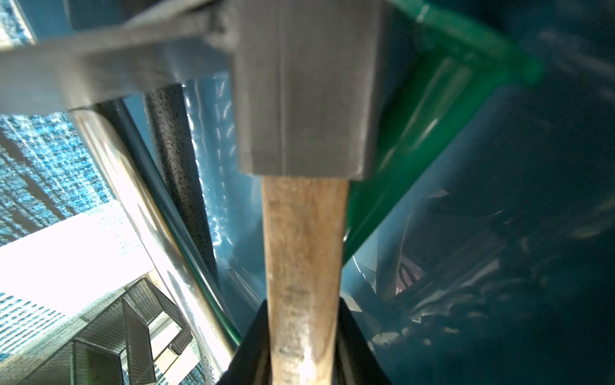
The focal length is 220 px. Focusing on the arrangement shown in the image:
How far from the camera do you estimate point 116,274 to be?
0.34 meters

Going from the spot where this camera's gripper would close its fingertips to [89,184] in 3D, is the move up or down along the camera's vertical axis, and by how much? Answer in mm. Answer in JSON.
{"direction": "up", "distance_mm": 56}

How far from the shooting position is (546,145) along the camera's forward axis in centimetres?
6.3

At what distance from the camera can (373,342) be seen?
0.16 meters

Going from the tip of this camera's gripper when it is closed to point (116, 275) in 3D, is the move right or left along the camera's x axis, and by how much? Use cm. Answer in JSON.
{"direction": "left", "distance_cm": 30.4}

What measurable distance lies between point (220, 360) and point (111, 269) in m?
0.31

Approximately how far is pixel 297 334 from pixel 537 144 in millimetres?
88

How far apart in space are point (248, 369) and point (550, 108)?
0.11 m

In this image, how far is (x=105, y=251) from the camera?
0.29m

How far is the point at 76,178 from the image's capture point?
0.19m

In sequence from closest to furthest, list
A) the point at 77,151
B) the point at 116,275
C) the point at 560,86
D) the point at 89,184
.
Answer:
the point at 560,86 → the point at 77,151 → the point at 89,184 → the point at 116,275

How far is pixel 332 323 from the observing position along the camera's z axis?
0.06m

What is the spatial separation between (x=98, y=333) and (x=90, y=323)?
0.08m

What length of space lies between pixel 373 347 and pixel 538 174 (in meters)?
0.15

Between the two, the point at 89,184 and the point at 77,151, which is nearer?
the point at 77,151

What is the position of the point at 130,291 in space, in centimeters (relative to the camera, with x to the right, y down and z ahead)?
(-31.9, 17.3, 39.6)

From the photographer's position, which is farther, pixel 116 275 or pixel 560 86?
pixel 116 275

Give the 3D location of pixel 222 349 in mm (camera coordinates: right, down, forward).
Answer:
(-47, 86, 125)

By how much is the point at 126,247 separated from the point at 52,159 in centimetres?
18.8

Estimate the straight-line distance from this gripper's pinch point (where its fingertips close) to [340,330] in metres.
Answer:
0.02

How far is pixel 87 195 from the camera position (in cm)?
21.3

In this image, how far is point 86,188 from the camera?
0.21 m

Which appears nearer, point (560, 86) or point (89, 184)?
point (560, 86)

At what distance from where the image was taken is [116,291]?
0.38 meters

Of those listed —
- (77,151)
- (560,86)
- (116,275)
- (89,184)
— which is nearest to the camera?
(560,86)

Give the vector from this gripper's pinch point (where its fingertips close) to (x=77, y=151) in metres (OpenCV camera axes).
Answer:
(-0.189, -0.081, 0.084)

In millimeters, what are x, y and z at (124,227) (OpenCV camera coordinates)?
(-236, 46, 284)
